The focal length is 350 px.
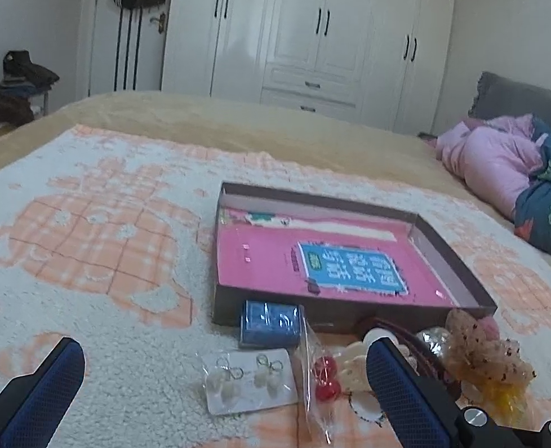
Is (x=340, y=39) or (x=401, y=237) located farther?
(x=340, y=39)

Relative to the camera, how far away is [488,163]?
90.8cm

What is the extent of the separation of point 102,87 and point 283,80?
177.3 centimetres

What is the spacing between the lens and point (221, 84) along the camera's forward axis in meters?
2.591

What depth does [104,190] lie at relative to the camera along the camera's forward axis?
17.22 inches

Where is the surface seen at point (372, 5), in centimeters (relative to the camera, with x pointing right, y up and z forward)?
(86.6, 180.3, 240.2)

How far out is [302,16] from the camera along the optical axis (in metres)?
2.412

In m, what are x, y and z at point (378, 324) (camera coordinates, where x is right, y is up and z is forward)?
(0.090, -0.084, 0.279)

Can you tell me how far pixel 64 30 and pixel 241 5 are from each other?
158.1 centimetres

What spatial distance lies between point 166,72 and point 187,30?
0.388 meters

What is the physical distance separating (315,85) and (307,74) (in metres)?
0.113

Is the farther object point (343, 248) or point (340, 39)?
point (340, 39)

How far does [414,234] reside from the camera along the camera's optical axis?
504 millimetres

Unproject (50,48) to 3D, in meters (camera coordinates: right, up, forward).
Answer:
(-1.795, 1.525, 2.181)

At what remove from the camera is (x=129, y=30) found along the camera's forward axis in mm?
2700

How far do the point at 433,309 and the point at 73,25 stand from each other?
351.7 centimetres

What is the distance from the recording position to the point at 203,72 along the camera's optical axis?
8.291 feet

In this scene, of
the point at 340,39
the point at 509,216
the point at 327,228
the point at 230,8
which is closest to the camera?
the point at 327,228

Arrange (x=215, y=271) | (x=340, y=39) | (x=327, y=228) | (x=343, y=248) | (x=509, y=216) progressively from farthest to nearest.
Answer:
(x=340, y=39) > (x=509, y=216) > (x=327, y=228) > (x=343, y=248) > (x=215, y=271)

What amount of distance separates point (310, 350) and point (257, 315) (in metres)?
0.050

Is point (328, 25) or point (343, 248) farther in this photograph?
point (328, 25)

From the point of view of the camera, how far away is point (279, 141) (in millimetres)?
942

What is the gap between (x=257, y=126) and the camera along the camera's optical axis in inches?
42.58
